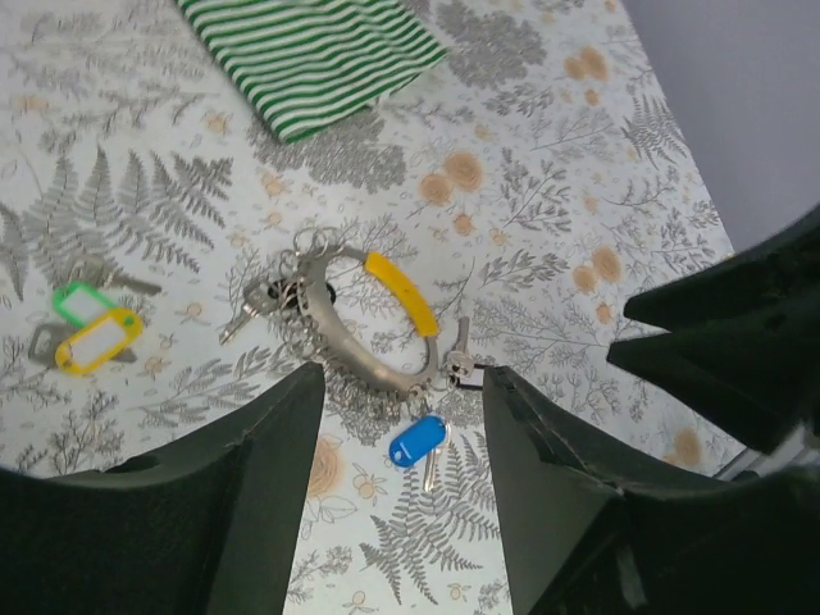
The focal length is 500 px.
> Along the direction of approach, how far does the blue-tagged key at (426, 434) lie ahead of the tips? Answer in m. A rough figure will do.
0.08 meters.
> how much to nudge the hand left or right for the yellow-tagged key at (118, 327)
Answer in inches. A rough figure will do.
7 inches left.
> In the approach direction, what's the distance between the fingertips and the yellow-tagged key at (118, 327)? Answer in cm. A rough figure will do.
10 centimeters.
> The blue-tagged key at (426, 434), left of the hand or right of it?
Right.
